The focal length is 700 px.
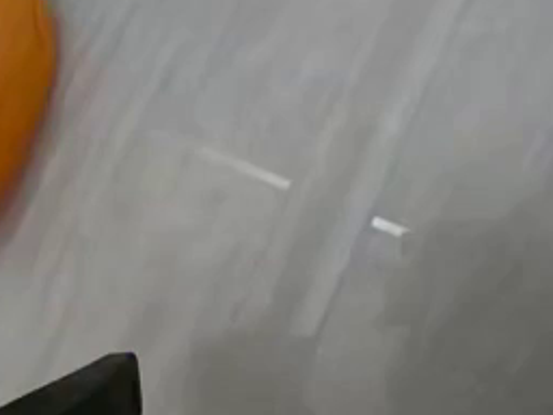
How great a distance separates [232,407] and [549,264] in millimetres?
58

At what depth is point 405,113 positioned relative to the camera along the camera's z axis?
11.8 cm

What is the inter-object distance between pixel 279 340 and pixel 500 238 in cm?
4.0

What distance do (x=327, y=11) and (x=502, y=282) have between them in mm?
55

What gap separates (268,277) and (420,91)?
40 mm

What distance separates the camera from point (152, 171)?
12.8cm

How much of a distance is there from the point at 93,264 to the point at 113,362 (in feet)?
0.094

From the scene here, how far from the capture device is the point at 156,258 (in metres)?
0.126

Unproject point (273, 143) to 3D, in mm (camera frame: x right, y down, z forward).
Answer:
(0, -11, 123)

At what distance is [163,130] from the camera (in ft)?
0.421

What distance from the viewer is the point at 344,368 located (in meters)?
0.115

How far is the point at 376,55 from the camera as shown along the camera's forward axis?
0.395 ft

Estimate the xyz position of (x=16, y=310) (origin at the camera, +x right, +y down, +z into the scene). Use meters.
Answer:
(-0.048, 0.019, 0.132)

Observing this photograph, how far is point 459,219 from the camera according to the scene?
0.114m

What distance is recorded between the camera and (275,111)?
12.4 cm

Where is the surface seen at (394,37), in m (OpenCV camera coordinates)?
(0.020, -0.028, 0.120)

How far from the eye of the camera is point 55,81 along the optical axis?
0.443 ft
